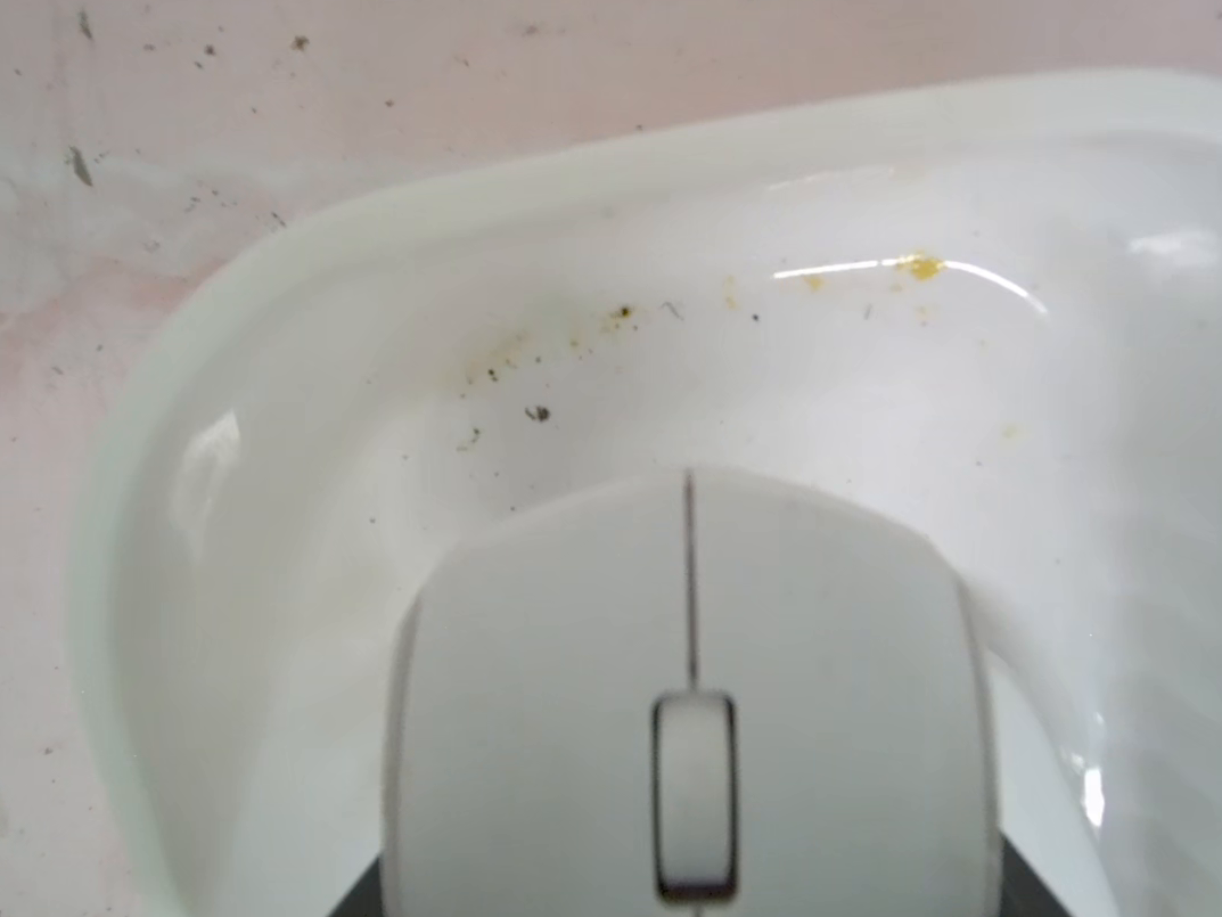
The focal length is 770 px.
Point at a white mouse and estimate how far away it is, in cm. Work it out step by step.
Position in the image: (695, 853)
Opposite edges: (385, 800), (995, 800)
Span in pixels = 995 - 385 = 610 px
Actual span ≈ 5.4 cm
Depth = focal length * actual span / span in pixels = 770 * 5.4 / 610 = 6.8 cm
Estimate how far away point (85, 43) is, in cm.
13.4
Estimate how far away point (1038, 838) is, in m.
0.169
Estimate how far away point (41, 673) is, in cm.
15.8
